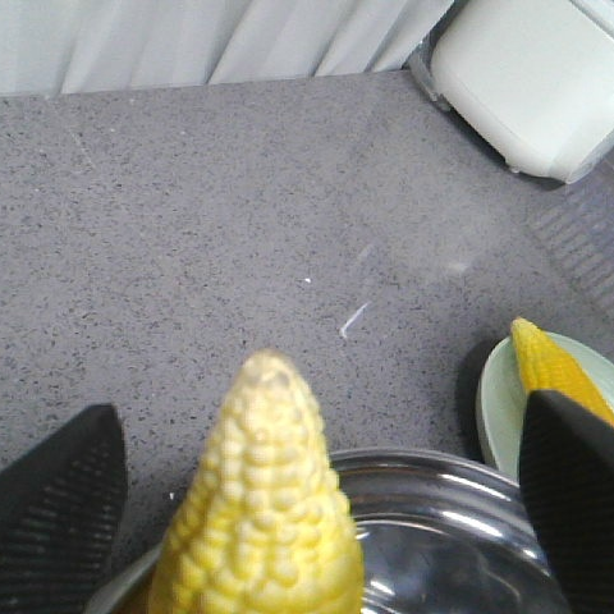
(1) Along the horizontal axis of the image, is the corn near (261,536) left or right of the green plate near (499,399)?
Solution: left
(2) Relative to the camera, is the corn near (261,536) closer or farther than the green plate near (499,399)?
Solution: closer
